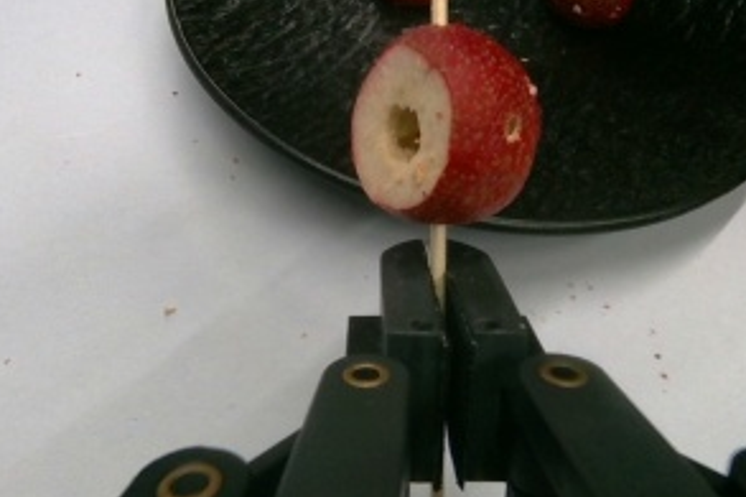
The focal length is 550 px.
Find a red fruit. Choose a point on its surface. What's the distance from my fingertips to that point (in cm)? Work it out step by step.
Where the fingertips would meet: pixel (422, 286), depth ≈ 11.2 cm
Red fruit: pixel (449, 108), depth ≈ 7.3 cm
Forward = object depth - fingertip depth = 7.3 - 11.2 = -3.9 cm
Right of the fingertips ≈ 0.0 cm
Down from the fingertips ≈ -2.6 cm
Straight-line distance = √(forward² + right² + down²) = √((-3.9)² + 0.0² + (-2.6)²) = 4.7 cm
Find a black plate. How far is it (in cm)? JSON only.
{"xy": [670, 90], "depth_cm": 17.8}
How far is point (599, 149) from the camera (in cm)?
15.9
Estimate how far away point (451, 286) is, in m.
0.088
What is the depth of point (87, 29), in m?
0.188
